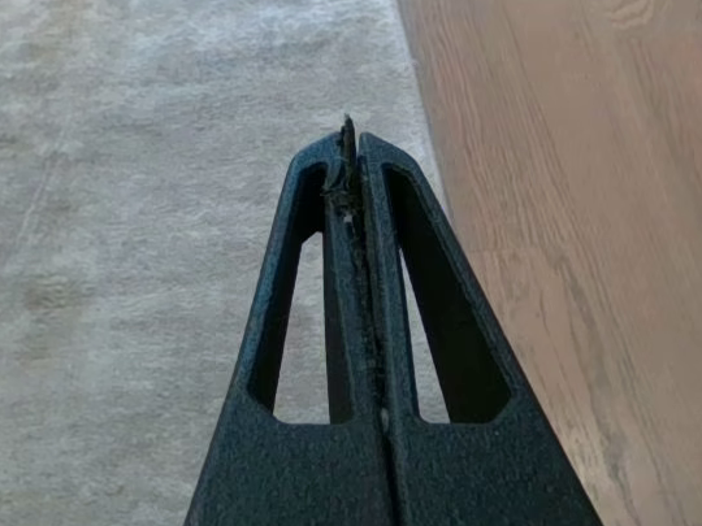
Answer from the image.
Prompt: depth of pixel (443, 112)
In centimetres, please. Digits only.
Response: 102.8

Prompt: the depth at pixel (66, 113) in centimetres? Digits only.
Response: 102.7

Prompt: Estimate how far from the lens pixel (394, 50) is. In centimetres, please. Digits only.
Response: 108.7

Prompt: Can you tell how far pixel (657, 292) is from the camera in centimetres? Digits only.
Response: 88.4

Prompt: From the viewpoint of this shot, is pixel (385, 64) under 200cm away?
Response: yes

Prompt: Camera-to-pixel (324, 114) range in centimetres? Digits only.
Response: 98.1

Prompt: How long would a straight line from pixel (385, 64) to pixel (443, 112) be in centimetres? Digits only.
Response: 10.8

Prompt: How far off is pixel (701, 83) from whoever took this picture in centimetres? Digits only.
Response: 105.2

